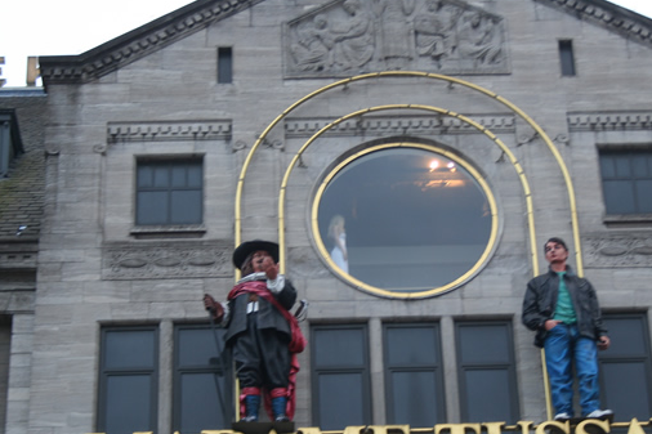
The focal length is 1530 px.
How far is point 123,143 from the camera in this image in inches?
1269

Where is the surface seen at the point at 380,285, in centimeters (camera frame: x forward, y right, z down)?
(3070, 110, 137)

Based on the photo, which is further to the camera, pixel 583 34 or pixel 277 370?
pixel 583 34

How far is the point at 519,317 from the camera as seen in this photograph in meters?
30.1

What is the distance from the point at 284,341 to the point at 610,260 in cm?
699

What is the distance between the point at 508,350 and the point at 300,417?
431 cm

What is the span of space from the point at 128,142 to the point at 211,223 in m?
2.70

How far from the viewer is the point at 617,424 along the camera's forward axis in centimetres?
2827

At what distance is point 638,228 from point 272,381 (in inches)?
331

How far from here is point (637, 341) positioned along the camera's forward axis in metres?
30.0

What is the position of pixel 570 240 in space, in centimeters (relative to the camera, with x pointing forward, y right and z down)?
(3085, 495, 47)

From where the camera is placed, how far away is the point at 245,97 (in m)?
32.6

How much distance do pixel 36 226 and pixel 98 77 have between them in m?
3.42

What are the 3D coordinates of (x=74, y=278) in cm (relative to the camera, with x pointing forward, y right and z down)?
(3063, -500, 123)

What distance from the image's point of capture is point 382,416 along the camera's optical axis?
29.1 metres

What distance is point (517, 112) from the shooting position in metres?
32.2

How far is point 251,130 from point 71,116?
384cm

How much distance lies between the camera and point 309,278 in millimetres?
30509

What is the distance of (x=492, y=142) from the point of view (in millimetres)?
31942
